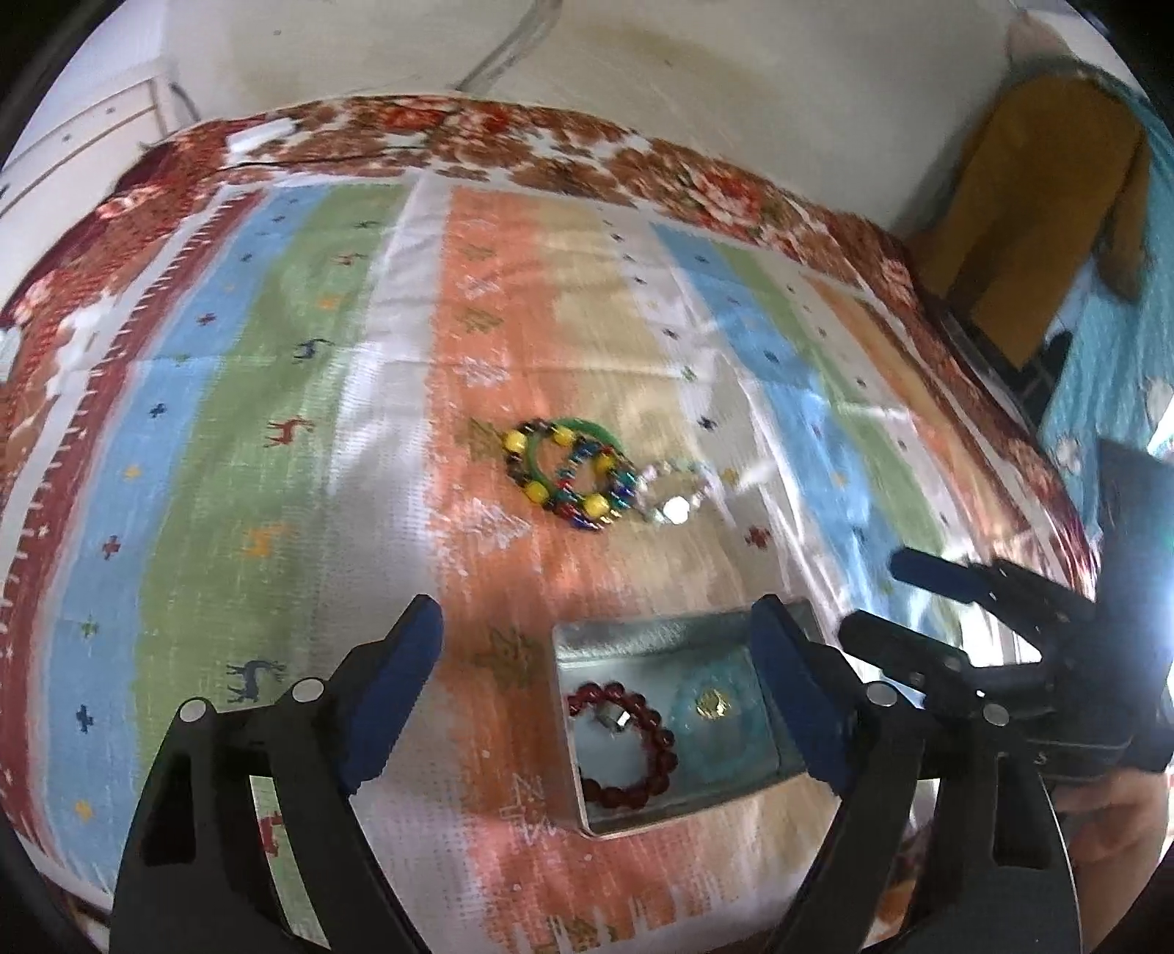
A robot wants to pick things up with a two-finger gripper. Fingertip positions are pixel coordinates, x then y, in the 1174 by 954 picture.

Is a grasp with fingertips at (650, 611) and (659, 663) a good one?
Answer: Yes

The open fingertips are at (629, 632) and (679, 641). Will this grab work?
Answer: No

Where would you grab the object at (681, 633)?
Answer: [[666, 611], [676, 659]]

